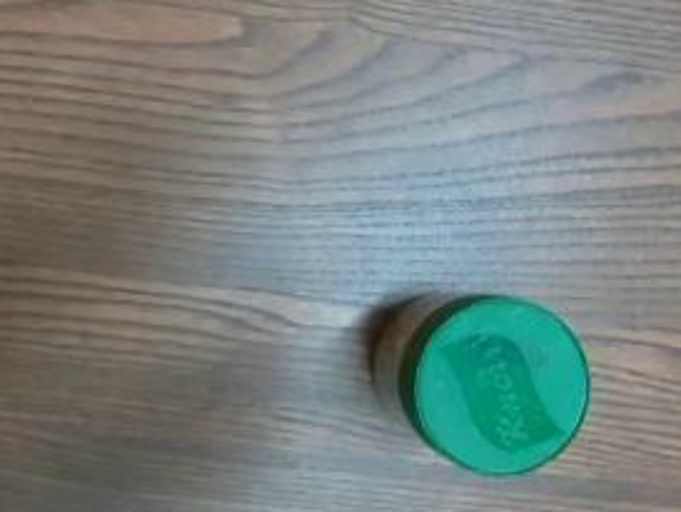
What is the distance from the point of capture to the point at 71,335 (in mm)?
356

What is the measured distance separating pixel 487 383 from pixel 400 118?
0.140 m

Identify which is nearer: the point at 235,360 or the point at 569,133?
the point at 235,360

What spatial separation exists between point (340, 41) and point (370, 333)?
133 mm

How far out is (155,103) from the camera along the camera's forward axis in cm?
36.5

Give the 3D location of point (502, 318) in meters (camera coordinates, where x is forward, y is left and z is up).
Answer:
(0.297, -0.058, -0.023)

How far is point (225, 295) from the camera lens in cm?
36.6

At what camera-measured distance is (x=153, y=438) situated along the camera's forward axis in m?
0.360

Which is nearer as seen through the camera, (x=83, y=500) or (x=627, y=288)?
(x=83, y=500)

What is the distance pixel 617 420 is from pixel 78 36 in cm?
30.5

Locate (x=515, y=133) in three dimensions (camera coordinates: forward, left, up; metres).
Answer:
(0.388, -0.080, 0.056)

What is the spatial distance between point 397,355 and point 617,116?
16.6 cm

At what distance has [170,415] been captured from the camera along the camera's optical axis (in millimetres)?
361

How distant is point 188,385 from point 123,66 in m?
0.147

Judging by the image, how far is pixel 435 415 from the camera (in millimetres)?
292

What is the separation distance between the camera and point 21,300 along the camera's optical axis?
354 millimetres

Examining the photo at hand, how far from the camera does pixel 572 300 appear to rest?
389 mm

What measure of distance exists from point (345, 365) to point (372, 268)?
0.046 meters

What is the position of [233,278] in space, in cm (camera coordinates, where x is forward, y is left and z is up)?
(36.7, 4.9, -1.1)

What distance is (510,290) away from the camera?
385mm

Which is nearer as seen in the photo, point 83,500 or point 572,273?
point 83,500
